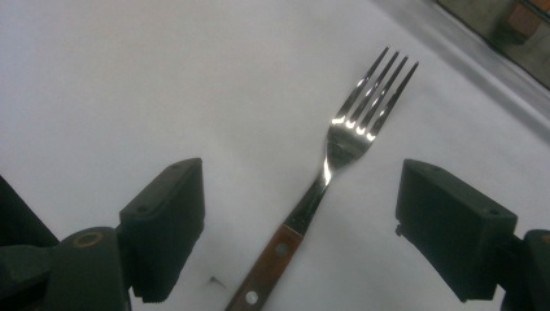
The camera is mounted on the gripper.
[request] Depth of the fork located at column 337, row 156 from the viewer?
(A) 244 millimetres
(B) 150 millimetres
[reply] (B)
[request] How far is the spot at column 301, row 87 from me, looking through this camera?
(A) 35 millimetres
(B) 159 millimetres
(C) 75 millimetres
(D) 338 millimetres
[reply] (B)
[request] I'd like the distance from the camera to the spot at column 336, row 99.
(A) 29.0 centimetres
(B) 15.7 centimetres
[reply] (B)
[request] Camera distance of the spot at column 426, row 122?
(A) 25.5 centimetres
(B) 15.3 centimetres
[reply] (B)
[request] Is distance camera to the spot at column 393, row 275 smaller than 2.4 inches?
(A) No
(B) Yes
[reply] (A)
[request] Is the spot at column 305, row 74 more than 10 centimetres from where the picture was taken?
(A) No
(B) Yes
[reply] (B)
